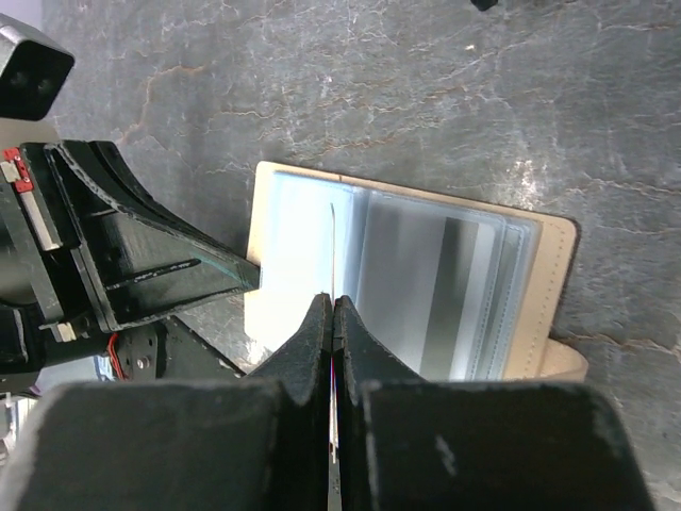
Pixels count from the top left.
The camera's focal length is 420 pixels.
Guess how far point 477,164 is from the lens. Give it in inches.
6.2 in
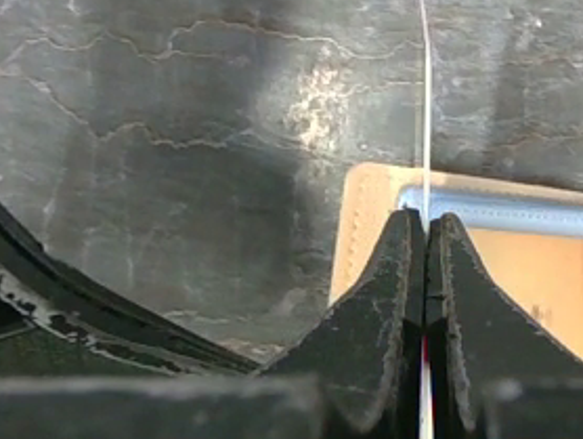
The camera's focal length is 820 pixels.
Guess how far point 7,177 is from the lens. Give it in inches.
10.5 in
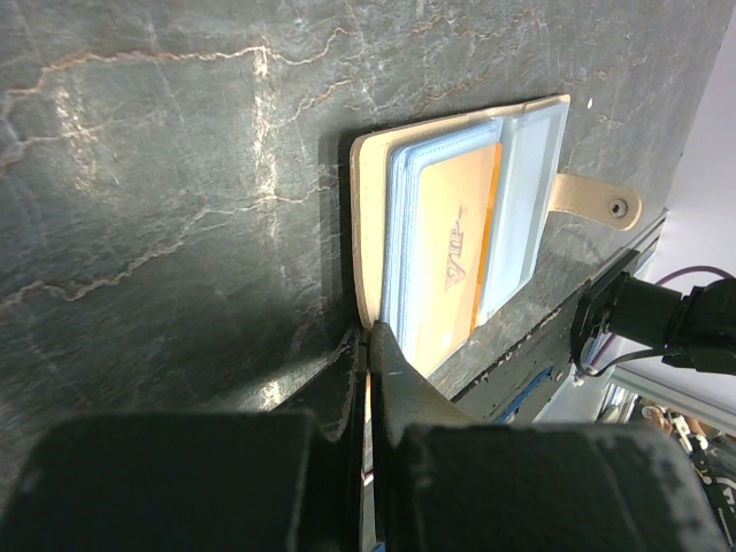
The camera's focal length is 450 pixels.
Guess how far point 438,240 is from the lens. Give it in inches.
6.4 in
